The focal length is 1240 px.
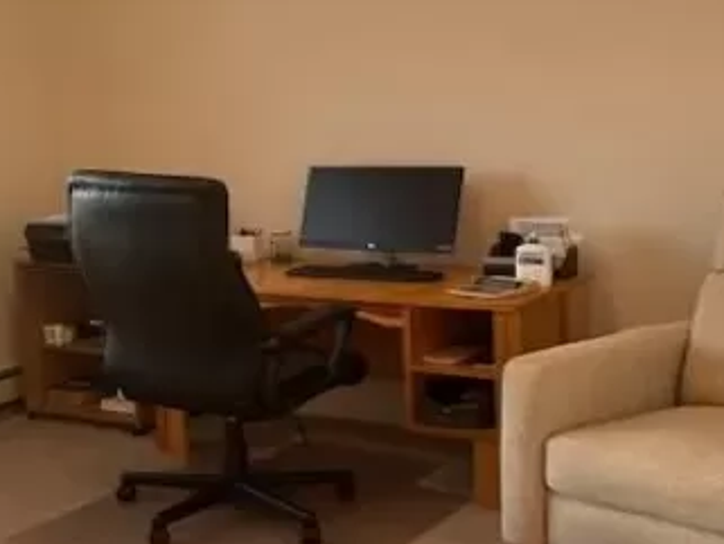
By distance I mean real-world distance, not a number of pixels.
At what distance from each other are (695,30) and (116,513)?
2295mm

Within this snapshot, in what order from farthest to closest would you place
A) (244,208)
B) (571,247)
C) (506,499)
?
(244,208) > (571,247) > (506,499)

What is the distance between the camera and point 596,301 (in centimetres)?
422

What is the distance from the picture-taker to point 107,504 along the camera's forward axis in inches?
147

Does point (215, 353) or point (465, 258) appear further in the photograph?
point (465, 258)

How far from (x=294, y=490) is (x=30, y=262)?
1.48 meters

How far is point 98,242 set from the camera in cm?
329

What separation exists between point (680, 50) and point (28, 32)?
2540 mm

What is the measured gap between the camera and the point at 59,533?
3496mm

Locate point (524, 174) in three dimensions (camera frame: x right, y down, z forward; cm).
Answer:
(54, -33, 427)

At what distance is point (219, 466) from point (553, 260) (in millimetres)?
1259

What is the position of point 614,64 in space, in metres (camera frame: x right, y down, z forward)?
(0.79, -0.66, 4.08)

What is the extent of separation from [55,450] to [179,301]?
136cm

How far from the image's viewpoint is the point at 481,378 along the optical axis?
3742 millimetres

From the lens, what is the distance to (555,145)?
165 inches

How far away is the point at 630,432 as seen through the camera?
9.79 ft

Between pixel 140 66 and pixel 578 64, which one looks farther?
pixel 140 66

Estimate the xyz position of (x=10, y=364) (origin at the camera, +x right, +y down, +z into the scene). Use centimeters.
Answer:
(-143, 38, 493)

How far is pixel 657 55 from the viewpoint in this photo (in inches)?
158

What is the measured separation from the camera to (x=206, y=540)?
3.47 meters

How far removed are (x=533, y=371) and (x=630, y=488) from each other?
340mm

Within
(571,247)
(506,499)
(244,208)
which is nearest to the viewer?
(506,499)

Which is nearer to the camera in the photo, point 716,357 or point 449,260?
point 716,357
